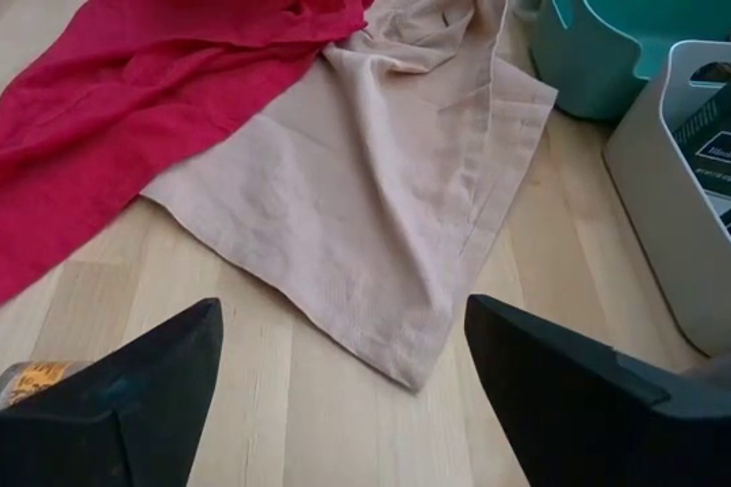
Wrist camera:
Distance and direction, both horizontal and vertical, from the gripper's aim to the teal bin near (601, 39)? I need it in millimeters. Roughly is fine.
right: 191 mm, up: 81 mm
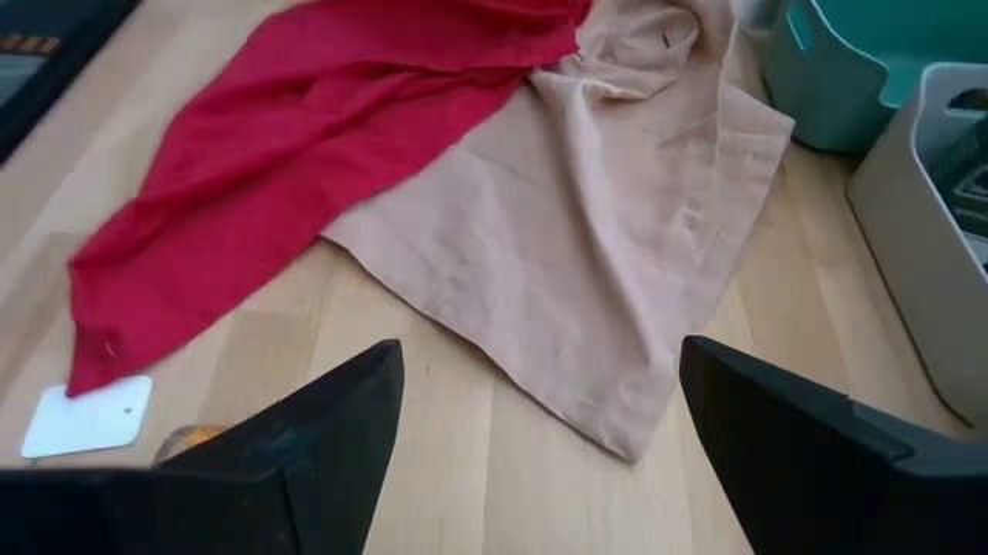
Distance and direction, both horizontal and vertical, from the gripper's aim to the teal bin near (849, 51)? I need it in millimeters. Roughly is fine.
right: 195 mm, up: 77 mm
